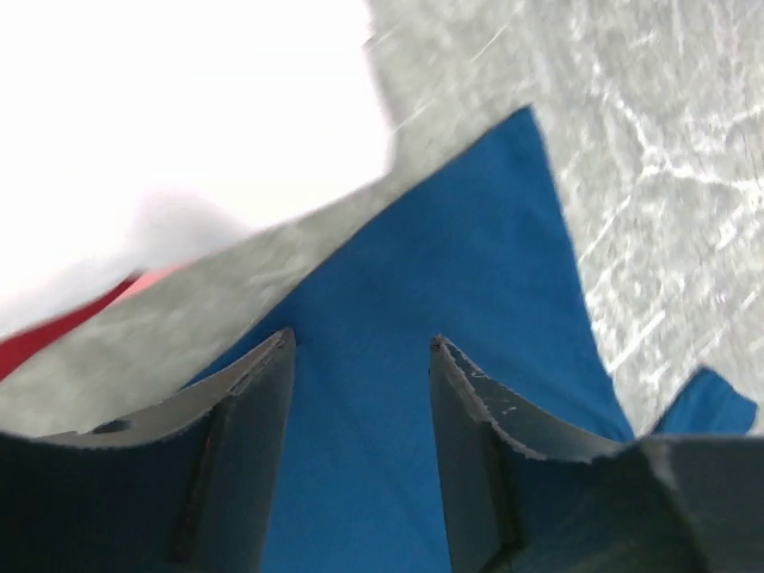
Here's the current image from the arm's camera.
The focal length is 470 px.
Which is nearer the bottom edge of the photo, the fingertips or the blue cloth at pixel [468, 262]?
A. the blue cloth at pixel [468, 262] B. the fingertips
B. the fingertips

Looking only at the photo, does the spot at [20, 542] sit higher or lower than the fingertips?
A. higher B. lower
B. lower

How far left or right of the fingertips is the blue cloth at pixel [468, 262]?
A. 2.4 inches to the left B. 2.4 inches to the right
B. 2.4 inches to the right

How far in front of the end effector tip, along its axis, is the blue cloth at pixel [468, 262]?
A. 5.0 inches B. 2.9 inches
A. 5.0 inches

